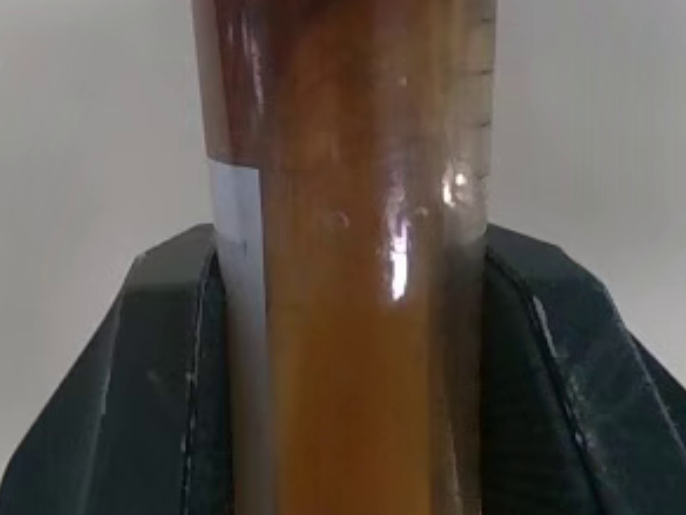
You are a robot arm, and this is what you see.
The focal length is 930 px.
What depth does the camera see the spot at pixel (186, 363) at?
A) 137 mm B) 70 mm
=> B
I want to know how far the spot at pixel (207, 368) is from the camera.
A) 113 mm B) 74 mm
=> B
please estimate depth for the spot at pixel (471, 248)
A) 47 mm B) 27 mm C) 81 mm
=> C
